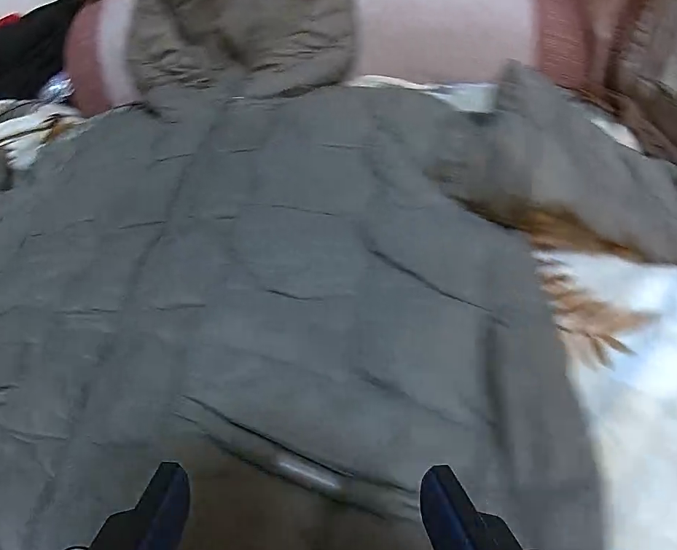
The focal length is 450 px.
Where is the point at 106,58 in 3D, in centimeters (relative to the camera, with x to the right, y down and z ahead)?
(-34.3, -35.4, 57.2)

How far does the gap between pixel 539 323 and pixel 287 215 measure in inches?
7.61

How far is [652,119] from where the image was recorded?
0.456 metres

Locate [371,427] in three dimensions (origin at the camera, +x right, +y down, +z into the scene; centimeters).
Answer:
(1.6, 7.0, 19.8)

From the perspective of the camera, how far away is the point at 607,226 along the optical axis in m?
0.299

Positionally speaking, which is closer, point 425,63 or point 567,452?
point 567,452

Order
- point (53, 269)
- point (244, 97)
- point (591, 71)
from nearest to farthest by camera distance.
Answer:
point (53, 269)
point (244, 97)
point (591, 71)

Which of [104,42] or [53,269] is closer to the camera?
[53,269]

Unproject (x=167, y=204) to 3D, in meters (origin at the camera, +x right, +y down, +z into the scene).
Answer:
(-0.143, -0.064, 0.360)

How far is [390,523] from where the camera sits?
0.171 metres

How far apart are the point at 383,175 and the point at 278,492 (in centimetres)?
26.4

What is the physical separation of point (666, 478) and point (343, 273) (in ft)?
0.784

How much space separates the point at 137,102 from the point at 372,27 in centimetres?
33.8

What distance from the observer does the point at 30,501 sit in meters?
0.169

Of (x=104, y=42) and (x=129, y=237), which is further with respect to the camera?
(x=104, y=42)

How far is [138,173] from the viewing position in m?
0.398

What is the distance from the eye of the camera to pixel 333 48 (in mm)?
488

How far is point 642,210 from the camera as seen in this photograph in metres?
0.318

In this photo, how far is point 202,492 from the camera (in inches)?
7.00

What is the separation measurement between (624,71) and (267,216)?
0.557 meters

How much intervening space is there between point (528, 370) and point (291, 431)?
0.118 metres

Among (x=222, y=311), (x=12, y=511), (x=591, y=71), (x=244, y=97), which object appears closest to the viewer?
(x=12, y=511)

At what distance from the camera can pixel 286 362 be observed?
0.225 m
